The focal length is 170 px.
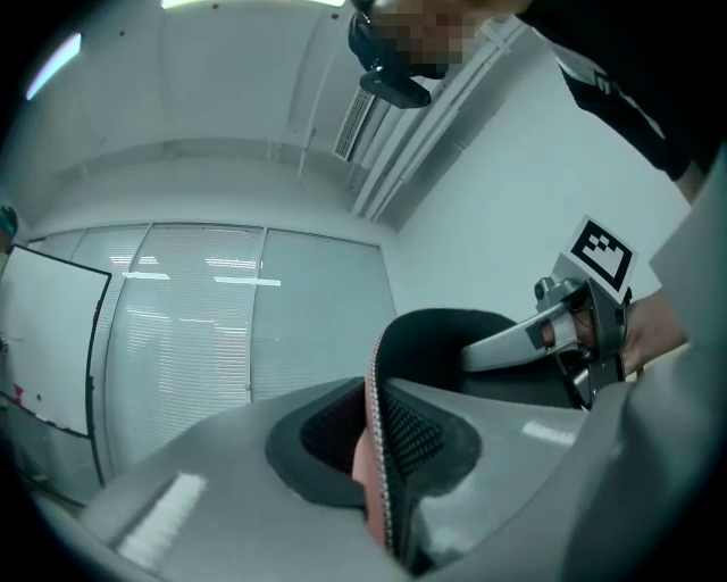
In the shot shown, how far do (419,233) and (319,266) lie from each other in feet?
3.206

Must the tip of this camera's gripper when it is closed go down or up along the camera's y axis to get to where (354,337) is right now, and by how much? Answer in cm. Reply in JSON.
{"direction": "down", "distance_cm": 27.8}

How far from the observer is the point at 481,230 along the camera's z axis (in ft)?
3.342

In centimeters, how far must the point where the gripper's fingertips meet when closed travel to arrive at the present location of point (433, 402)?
4.9

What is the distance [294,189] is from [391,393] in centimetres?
200.2

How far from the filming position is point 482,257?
1002 mm

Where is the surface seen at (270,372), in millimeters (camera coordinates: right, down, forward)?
(-555, 480, 874)

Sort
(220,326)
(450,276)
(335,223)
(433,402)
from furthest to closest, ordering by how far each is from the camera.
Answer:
(335,223), (450,276), (220,326), (433,402)

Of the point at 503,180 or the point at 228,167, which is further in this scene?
the point at 228,167

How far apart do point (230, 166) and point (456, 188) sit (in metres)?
2.303

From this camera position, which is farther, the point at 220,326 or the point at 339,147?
the point at 339,147

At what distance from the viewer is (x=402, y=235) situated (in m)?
1.768

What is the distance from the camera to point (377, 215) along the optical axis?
1.782 metres

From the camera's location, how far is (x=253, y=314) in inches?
38.14

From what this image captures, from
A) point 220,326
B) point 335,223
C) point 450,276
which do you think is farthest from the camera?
point 335,223

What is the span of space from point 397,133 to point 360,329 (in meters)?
1.602

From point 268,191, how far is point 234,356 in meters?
1.494

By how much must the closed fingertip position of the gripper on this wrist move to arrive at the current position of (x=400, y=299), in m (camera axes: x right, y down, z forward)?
(0.300, 0.028, 1.396)

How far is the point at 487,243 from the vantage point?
0.971m

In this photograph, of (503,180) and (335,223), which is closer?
(503,180)

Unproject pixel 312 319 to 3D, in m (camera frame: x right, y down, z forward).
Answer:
(-0.358, 0.201, 1.124)

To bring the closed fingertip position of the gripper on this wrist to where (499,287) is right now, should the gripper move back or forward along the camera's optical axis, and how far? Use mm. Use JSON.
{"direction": "forward", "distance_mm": 771}

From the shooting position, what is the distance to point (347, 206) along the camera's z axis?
1.781m

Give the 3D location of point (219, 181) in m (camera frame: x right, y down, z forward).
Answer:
(-1.450, -1.086, 1.223)

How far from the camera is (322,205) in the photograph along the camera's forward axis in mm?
1628

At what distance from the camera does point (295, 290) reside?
1.159 m

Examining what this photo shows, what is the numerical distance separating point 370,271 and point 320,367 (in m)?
0.899
